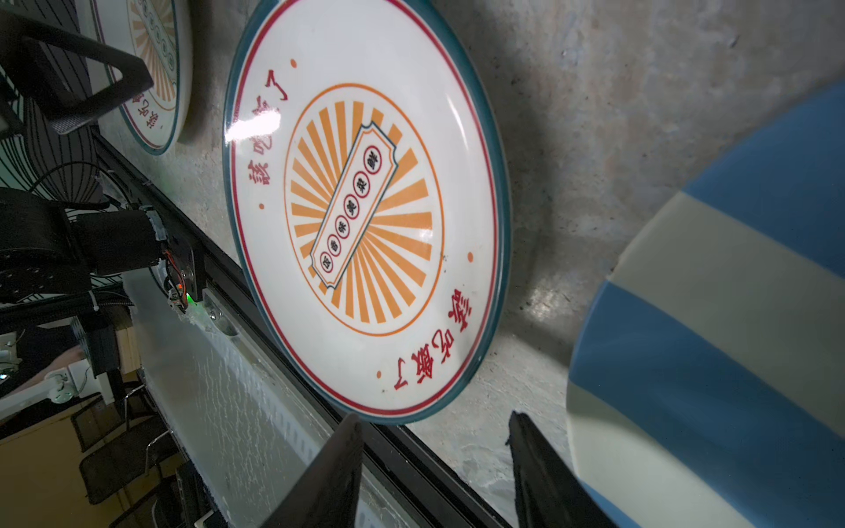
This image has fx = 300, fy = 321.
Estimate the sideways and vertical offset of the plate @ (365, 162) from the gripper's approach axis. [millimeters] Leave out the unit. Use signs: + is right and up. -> (-33, 64)
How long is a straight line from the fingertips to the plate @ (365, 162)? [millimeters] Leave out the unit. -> 112
